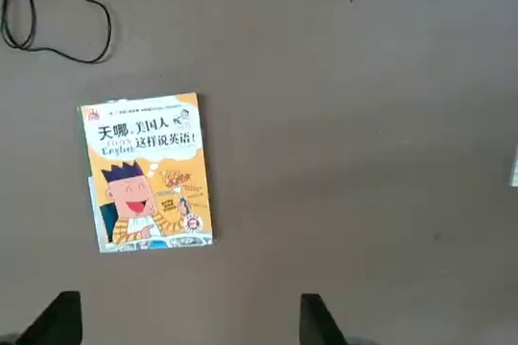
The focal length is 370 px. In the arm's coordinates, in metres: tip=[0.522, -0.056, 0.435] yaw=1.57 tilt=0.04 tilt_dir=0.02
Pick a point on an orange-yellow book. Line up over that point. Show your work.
Orange-yellow book: pixel (151, 172)
Going straight down, the gripper lands at: (212, 161)
Error right in the picture ≈ -0.094 m
Error up in the picture ≈ -0.013 m
Picture right, in the arm's axes = (cos(yaw), sin(yaw)) = (cos(1.57), sin(1.57)) = (0.001, 1.000)
Picture up, in the arm's axes = (-sin(yaw), cos(yaw)) = (-1.000, 0.001)
Move = error right × picture right + error up × picture up = -0.094 × (0.001, 1.000) + (-0.013) × (-1.000, 0.001) = (0.013, -0.094) m
Target = tip + move = (0.522, -0.056) + (0.013, -0.094) = (0.535, -0.150) m
Length of the move = √(0.013² + (-0.094)²) = 0.095 m
Lined up to begin with (within 0.02 m)? 0.095 ≥ 0.02, so no
